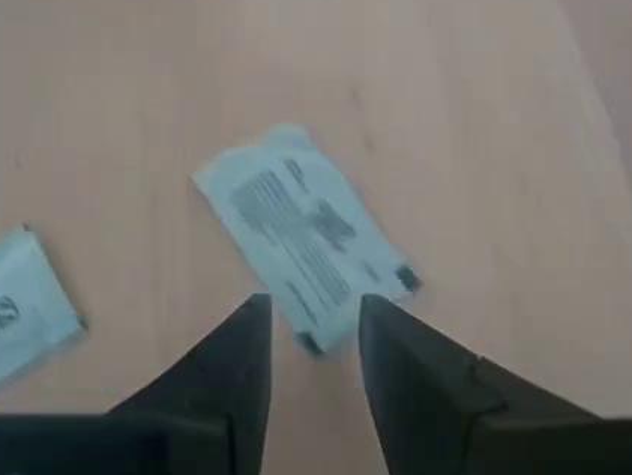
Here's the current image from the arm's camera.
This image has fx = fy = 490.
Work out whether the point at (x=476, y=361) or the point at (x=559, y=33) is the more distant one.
The point at (x=559, y=33).
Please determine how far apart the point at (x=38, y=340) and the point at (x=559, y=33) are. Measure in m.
0.184 meters.
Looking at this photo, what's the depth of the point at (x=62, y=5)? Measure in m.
0.155 meters.
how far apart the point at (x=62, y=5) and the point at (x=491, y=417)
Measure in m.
0.171 meters.
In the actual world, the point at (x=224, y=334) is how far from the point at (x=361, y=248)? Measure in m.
0.062 meters.
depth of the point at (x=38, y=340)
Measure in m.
0.122 meters.
